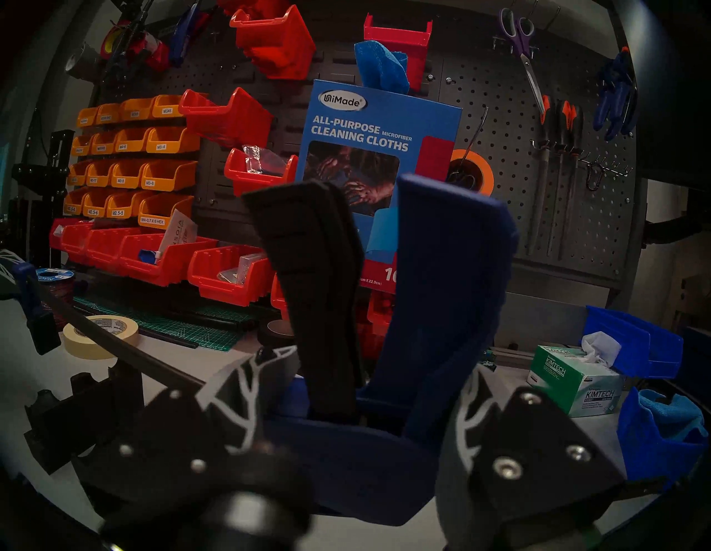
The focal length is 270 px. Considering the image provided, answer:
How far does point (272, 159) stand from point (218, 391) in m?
0.440

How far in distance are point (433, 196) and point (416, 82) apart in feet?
1.625

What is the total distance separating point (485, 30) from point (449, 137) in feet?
1.313

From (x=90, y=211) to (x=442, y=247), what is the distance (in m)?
0.798

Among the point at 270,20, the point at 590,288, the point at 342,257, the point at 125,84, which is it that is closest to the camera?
the point at 342,257

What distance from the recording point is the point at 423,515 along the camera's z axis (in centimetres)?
19.6

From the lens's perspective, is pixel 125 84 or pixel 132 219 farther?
pixel 125 84

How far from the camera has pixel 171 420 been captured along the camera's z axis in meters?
0.061

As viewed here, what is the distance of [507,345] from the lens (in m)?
0.541

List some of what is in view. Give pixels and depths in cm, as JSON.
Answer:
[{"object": "cleaning-cloth box", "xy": [381, 127], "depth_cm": 30.4}]

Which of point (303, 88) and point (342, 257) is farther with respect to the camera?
point (303, 88)

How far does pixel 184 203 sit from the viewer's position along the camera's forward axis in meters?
0.537

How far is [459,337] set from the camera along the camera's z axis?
84mm

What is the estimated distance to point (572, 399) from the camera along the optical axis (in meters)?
0.353

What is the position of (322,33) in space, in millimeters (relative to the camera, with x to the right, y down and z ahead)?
(-59, -499, 493)

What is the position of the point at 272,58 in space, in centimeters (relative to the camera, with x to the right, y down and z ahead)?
(-13.7, -37.6, 42.3)

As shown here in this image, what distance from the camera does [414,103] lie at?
29.5 centimetres

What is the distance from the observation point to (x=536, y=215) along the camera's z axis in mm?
469
